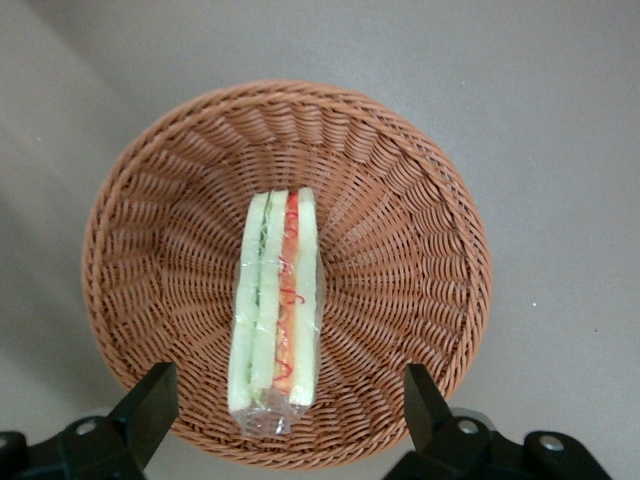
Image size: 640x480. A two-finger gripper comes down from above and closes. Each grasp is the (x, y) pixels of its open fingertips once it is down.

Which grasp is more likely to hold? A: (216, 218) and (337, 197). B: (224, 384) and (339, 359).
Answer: B

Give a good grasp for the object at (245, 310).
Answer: [[222, 381], [340, 349]]

